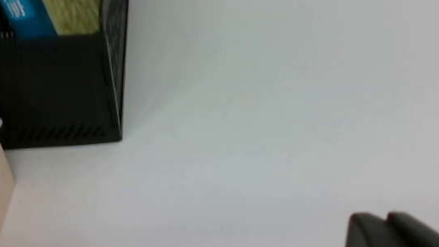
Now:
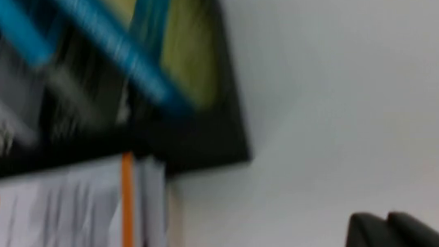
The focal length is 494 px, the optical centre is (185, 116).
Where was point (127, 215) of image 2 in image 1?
out of view
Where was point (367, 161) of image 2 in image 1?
[250, 148]
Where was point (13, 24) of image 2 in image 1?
out of view
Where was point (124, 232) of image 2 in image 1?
out of view
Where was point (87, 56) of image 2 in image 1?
out of view
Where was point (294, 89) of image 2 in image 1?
[184, 76]
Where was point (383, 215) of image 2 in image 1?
[259, 202]
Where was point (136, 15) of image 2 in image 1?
out of view
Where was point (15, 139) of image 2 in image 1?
out of view
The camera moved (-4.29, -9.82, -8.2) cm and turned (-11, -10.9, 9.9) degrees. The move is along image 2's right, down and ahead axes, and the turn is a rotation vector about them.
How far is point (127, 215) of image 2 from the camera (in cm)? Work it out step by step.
Match in image 1: out of view, so can't triangulate
Estimated depth ~ 36.8 cm
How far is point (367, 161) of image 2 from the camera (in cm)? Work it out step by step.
Match in image 1: (250, 148)
Lens distortion: small
Without the rotation = (250, 148) rotated by (11, 10.9, -9.9) degrees = (347, 31)
Shift in y = 31 - 161 = -130 px
Pixels from centre = 31 - 116 = -85 px
Depth = (focal length * move down - pixels from centre * move ahead) / shift = (494 * (-9.82) - (-85) * (-8.2)) / (-130) = (-4851.08 - 697) / (-130) = -5548.08 / (-130) = 42.7 cm
